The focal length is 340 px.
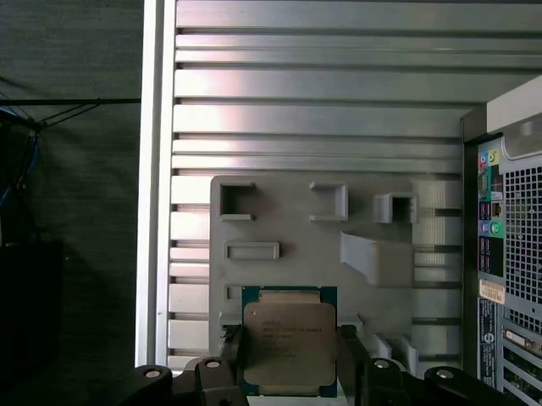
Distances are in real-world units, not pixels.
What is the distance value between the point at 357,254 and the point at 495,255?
142mm

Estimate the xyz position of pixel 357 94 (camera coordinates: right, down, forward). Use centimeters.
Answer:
(9.8, -12.4, 37.1)

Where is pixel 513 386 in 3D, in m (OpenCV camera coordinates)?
(0.240, 0.177, 0.327)

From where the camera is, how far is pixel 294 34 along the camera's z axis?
374 mm

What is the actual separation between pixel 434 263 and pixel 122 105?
1.21 metres

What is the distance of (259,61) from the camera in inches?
14.72

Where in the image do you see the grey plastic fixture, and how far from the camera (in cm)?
(288,220), 36.2 cm

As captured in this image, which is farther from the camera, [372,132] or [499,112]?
[372,132]

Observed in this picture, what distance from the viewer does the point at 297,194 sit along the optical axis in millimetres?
363

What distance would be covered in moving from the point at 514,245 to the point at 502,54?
0.22m

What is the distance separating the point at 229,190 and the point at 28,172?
47.55 inches

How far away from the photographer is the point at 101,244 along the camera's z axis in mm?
1208

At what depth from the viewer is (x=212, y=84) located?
0.38 meters

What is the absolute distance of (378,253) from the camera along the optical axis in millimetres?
223

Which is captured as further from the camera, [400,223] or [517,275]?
[400,223]

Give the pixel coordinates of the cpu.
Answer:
[290,342]

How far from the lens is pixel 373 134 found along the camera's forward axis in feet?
1.21

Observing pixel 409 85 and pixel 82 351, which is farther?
pixel 82 351

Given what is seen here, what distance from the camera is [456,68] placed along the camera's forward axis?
369 millimetres
